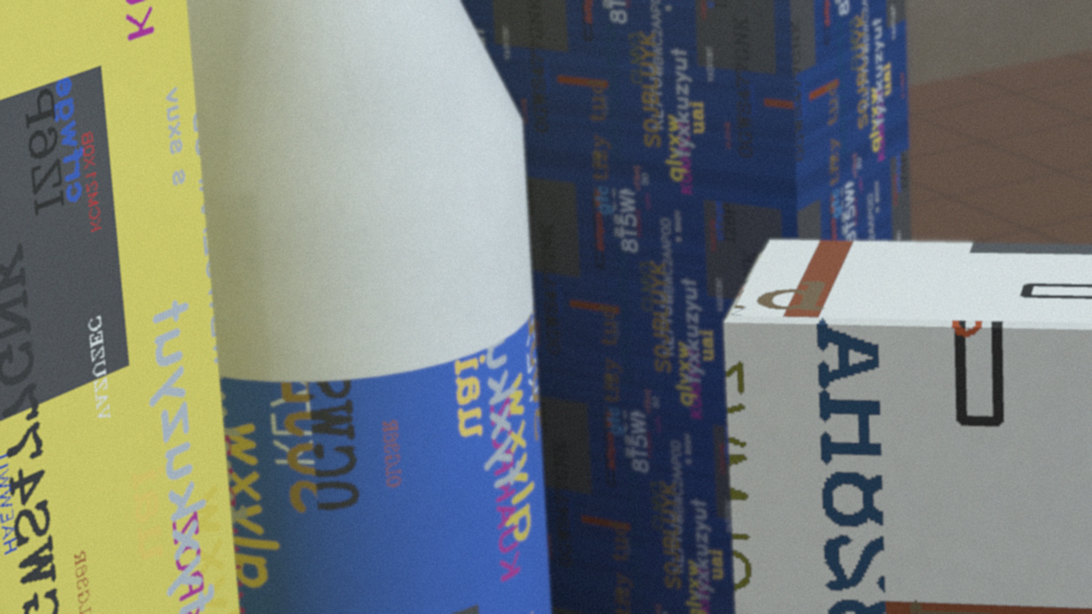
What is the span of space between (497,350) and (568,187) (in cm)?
10.9

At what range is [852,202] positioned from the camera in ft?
2.605

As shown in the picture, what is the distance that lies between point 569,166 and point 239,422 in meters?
0.136

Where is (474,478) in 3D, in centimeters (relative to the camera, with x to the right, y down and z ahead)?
(-1.3, 3.2, 70.2)

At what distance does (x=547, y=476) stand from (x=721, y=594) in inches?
1.90

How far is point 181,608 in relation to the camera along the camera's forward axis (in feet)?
1.922

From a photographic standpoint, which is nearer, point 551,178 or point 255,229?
point 255,229

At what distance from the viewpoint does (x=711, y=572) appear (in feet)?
2.667

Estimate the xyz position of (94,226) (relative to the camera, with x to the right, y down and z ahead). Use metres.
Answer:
(-0.067, -0.012, 0.557)

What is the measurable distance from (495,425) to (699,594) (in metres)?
0.127

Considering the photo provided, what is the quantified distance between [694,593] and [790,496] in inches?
9.44

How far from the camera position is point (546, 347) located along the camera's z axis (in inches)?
32.24

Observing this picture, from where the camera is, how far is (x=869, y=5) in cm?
78.9

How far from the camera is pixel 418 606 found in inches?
27.65

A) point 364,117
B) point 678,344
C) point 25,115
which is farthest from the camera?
point 678,344

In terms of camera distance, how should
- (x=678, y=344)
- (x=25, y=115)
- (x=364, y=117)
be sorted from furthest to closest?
(x=678, y=344)
(x=364, y=117)
(x=25, y=115)

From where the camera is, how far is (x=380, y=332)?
2.244 ft

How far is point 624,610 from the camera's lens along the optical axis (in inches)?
32.63

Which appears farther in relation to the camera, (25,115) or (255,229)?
(255,229)

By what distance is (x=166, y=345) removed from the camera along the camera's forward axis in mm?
574

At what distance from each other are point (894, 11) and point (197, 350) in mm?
263

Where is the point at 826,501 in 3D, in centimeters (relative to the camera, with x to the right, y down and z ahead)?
(4.3, 3.0, 57.9)
